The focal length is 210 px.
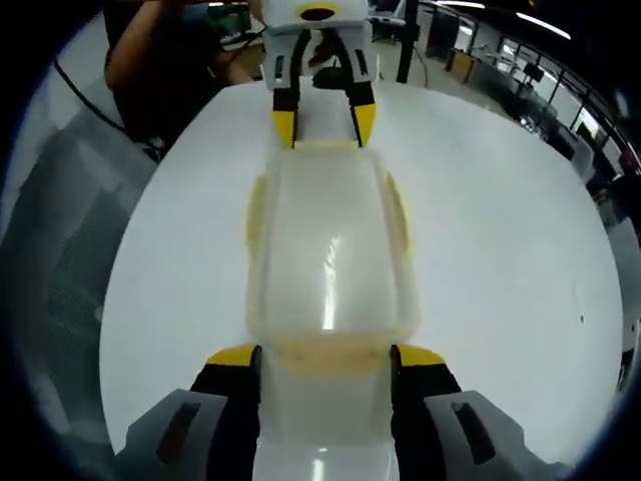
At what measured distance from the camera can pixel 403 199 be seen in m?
0.17

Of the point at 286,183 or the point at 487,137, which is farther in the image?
the point at 487,137

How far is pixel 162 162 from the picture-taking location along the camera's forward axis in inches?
8.41

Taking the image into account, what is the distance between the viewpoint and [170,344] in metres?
0.12

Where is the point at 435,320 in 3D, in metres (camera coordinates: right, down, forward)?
(0.077, 0.051, 0.126)

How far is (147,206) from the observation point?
0.18 m

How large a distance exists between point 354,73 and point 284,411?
10.41 inches

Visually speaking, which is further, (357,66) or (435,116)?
(435,116)

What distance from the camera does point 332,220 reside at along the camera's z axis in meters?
0.16

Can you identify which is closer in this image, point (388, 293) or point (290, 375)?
point (290, 375)

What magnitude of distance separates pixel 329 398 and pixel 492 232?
0.20 meters

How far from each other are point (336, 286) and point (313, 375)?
6.0 cm

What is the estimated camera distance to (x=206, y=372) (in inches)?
2.85

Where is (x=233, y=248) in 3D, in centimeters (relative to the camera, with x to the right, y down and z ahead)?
(-6.9, 0.1, 15.3)

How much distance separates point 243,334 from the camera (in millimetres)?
124

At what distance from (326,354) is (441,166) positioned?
0.709 ft

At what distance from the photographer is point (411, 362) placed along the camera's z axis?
0.268ft
